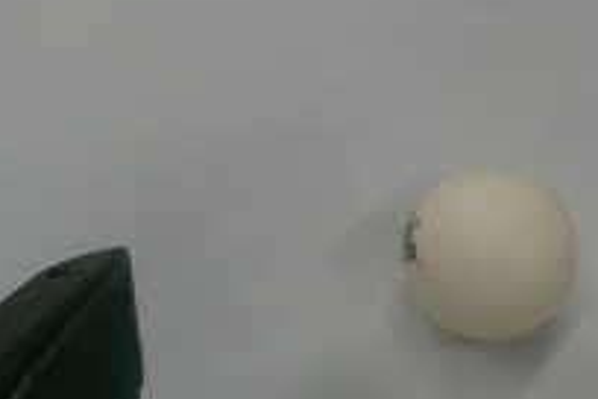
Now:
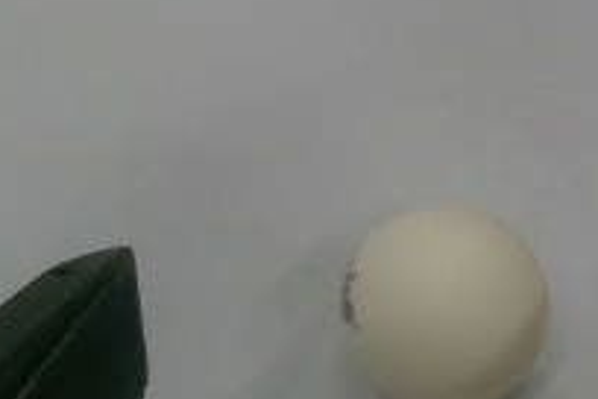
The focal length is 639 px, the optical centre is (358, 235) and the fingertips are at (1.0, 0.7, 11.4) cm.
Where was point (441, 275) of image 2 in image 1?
[491, 221]
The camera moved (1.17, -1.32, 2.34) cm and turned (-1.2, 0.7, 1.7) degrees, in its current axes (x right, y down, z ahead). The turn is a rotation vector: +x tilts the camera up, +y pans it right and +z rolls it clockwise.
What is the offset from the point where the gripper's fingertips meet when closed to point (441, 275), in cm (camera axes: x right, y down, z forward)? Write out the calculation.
In image 1: (491, 221)
Lens distortion: small
With the camera's turn undone = (491, 221) rotated by (1.2, -0.7, -1.7) degrees = (482, 204)
Disparity in y = 204 - 275 = -71 px
Pixels from centre = 204 - 235 = -31 px
Depth = (focal length × move down - pixels from centre × move ahead) / disparity = (639 × (-1.32) - (-31) × 2.34) / (-71) = (-843.48 - (-72.54)) / (-71) = -770.94 / (-71) = 10.9 cm
Right of the camera = (x - centre x) × depth / focal length = (441 - 358) × 10.9 / 639 = 1.4 cm
Down from the camera = (y - centre y) × depth / focal length = (275 - 235) × 10.9 / 639 = 0.7 cm
From the fingertips = (right, down, depth) - fingertips = (1.4, 0.7, 10.9) - (1.0, 0.7, 11.4) = (0.4, 0.0, -0.5) cm
Between the fingers? yes
